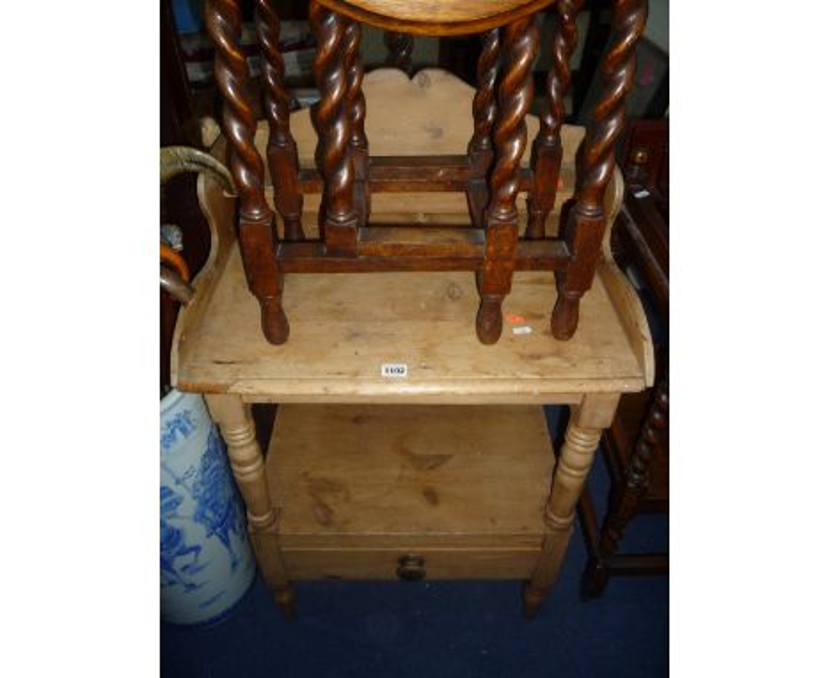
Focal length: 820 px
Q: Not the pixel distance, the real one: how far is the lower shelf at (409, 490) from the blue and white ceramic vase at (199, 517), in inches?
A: 14.2 in
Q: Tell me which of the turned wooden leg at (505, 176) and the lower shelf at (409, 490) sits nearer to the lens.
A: the turned wooden leg
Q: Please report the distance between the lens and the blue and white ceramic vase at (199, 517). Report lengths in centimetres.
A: 139.6 cm
